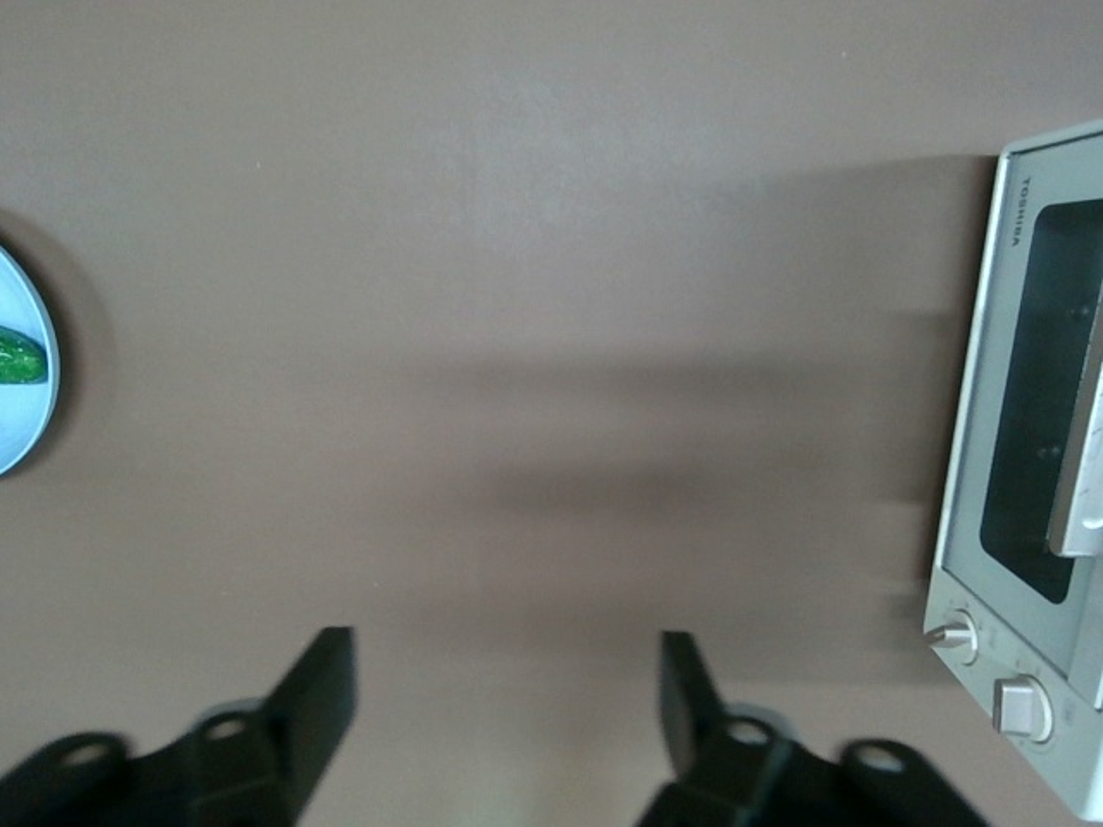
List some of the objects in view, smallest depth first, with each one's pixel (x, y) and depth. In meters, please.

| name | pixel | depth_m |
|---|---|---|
| green cucumber | [21, 360] | 0.496 |
| light blue plate | [24, 409] | 0.520 |

